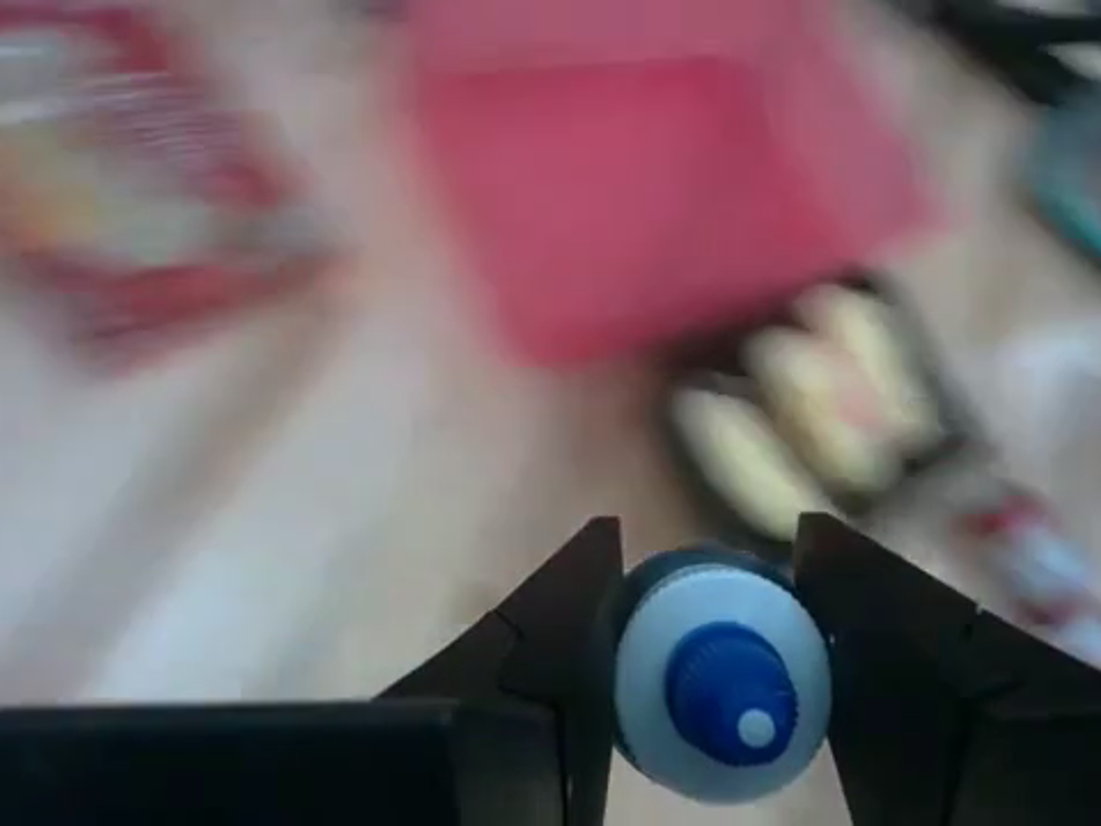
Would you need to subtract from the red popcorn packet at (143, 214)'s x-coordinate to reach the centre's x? no
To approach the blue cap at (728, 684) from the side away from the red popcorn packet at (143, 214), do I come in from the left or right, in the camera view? right
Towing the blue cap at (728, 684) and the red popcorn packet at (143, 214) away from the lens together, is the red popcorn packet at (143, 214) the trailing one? no
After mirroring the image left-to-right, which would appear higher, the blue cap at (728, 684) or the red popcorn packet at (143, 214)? the red popcorn packet
